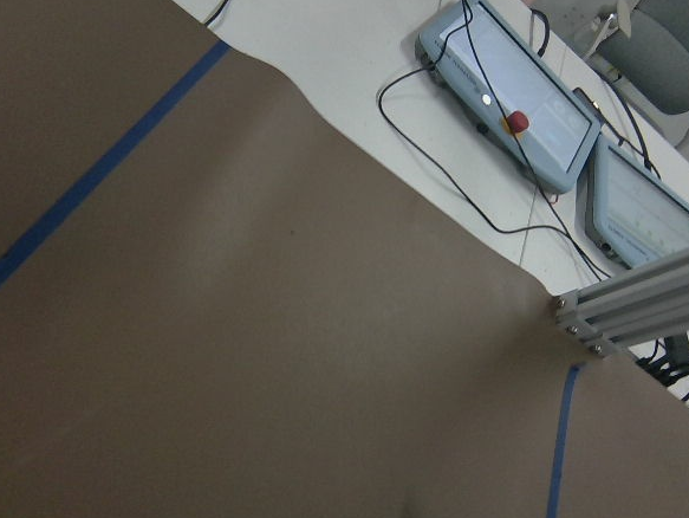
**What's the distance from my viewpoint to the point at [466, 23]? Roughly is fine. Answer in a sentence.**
I'd say 31 inches.

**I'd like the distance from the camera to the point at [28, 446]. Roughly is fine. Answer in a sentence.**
I'd estimate 10 inches.

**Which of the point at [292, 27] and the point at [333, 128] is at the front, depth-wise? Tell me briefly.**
Looks like the point at [333, 128].

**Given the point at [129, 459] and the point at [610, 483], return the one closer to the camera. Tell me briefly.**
The point at [129, 459], it seems.

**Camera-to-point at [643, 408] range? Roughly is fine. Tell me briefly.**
21 inches from the camera.

